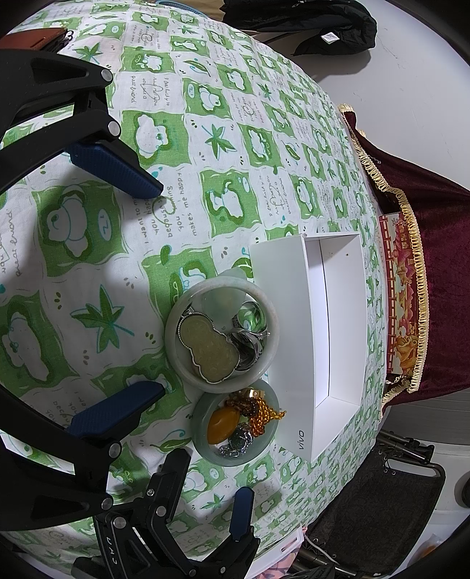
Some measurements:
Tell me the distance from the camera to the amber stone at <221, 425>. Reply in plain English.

About 126 millimeters.

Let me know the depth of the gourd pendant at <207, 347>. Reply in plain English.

About 125 millimeters.

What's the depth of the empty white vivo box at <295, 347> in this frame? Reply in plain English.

About 135 millimeters from the camera.

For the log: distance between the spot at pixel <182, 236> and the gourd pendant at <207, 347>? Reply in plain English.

It comes to 65 millimeters.

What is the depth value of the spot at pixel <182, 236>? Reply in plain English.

Somewhere near 120 millimeters.

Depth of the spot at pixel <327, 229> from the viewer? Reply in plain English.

It's 211 millimeters away.

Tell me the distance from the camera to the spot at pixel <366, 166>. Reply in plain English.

It's 371 millimeters away.

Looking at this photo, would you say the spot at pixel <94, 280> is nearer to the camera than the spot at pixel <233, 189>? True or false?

true

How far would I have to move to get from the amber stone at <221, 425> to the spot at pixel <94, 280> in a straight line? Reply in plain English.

About 116 millimeters, straight-line.

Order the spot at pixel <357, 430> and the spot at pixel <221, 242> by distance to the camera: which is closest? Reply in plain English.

The spot at pixel <221, 242> is the nearer one.

